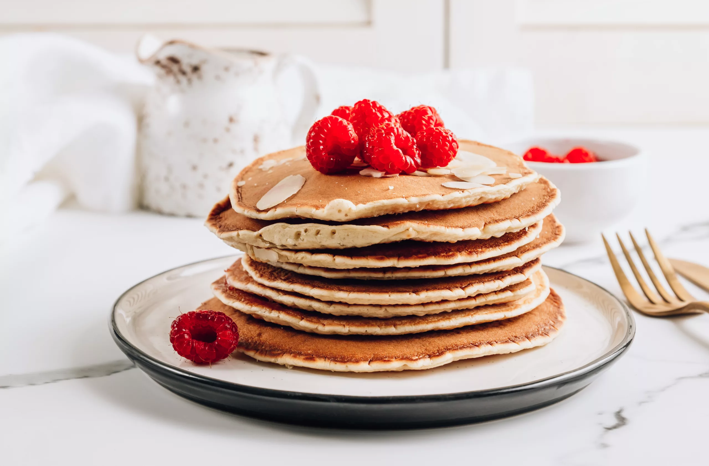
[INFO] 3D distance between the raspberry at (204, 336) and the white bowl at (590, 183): 25 centimeters
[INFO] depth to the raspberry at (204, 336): 36 centimeters
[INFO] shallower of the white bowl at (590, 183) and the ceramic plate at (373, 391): the ceramic plate
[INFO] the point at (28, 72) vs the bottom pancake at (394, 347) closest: the bottom pancake at (394, 347)
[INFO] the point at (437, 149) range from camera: 37 centimeters
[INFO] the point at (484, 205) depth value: 37 centimeters
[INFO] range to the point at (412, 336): 36 centimeters
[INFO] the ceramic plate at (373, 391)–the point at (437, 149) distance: 10 centimeters
